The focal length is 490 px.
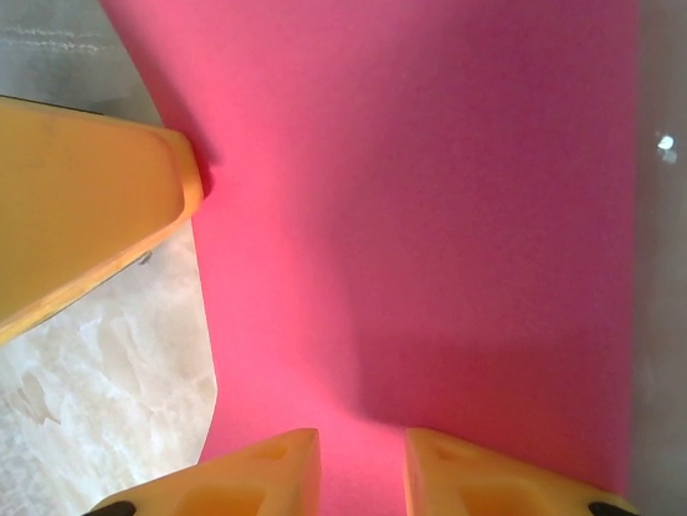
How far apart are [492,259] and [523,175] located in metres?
0.013

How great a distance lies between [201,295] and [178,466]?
0.237 feet

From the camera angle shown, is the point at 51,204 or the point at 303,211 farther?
the point at 303,211

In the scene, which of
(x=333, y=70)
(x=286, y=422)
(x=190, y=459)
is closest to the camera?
(x=333, y=70)

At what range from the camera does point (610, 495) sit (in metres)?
0.063

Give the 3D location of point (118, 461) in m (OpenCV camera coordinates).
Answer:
(-0.087, 0.079, 0.190)

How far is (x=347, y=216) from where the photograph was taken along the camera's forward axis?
3.38 inches

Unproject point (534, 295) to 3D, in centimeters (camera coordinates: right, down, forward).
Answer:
(2.8, 0.5, 6.9)

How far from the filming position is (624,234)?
0.060 metres

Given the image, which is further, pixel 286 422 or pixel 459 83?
pixel 286 422

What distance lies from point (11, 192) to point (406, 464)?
0.073m

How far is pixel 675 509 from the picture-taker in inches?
2.58

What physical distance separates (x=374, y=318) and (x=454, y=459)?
0.027m

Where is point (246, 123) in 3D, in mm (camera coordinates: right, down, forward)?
(-18, -26, 94)

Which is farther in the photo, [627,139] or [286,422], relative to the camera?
[286,422]

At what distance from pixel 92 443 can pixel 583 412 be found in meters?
0.197

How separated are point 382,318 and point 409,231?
0.058ft

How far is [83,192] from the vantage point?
7.3 cm

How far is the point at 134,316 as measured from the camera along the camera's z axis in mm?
145

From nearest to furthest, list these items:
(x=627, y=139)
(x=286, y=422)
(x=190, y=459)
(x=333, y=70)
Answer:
(x=627, y=139), (x=333, y=70), (x=286, y=422), (x=190, y=459)

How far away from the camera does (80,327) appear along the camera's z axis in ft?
0.566

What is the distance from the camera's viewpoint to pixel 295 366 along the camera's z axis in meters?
0.105

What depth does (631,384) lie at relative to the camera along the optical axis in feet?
0.211
